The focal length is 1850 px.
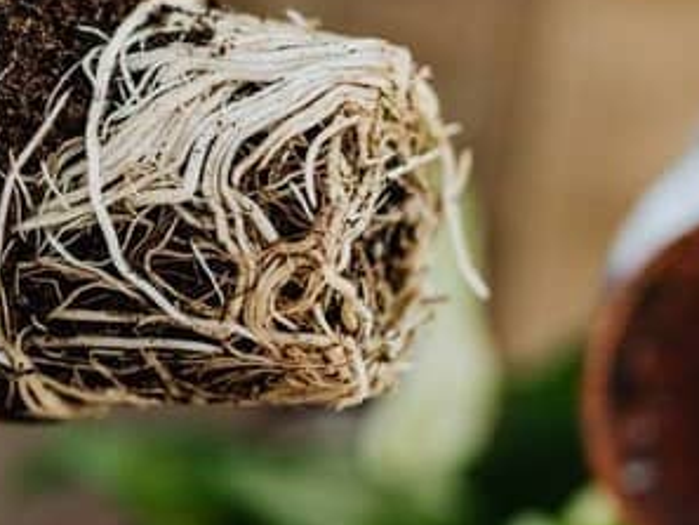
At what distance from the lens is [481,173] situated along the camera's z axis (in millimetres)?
881

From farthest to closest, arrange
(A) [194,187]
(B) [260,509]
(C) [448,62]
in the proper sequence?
(C) [448,62], (B) [260,509], (A) [194,187]

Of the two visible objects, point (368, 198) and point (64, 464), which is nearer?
point (368, 198)

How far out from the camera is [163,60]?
0.28 meters

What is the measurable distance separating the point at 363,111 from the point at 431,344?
365 millimetres

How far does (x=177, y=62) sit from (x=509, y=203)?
60 centimetres

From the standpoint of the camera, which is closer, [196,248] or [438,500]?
[196,248]

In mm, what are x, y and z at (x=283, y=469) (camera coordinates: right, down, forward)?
(-23, 73, 656)

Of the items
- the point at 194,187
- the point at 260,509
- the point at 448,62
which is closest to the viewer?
the point at 194,187

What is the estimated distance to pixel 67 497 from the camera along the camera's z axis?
89cm

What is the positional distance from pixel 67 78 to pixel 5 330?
41mm

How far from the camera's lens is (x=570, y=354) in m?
0.67

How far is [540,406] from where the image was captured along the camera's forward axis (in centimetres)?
66

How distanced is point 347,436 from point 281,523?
0.52 feet

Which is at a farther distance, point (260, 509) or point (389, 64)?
point (260, 509)

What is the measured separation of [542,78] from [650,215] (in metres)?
0.40

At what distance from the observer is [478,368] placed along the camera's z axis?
652 millimetres

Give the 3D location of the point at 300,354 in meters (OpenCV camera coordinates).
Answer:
(-0.01, 0.01, 0.28)

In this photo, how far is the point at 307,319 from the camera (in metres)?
0.28

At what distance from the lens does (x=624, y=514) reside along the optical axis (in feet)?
1.43

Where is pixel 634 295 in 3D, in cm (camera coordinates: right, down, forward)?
(7, 1, 43)

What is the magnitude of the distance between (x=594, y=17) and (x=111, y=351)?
0.57 metres

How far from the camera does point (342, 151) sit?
281mm
